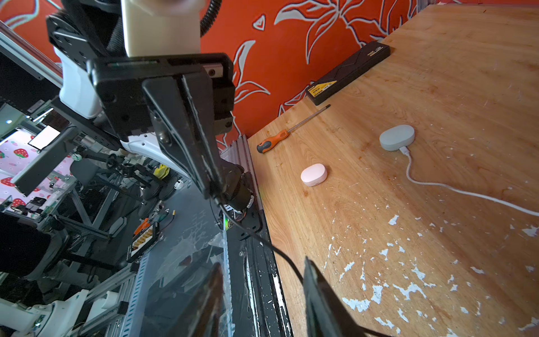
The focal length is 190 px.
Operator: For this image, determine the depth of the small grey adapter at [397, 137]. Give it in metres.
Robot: Maybe 0.377 m.
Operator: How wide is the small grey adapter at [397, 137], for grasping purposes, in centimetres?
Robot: About 4.3 cm, judging by the image.
